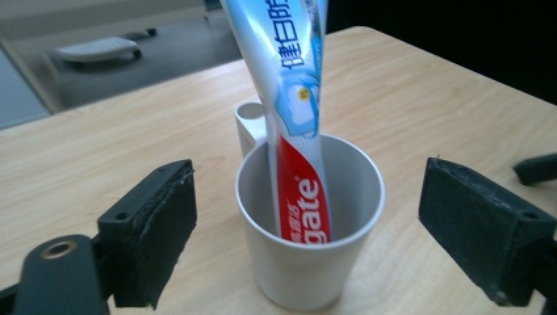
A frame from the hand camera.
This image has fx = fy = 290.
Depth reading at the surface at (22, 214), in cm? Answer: 25.0 centimeters.
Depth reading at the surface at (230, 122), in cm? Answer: 33.8 centimeters.
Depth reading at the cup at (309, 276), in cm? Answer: 14.7 centimeters.
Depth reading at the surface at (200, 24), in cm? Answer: 217.8 centimeters.
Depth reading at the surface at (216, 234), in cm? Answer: 23.4 centimeters.
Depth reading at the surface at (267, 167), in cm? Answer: 16.7 centimeters.
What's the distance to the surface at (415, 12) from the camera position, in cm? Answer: 120.3 centimeters.
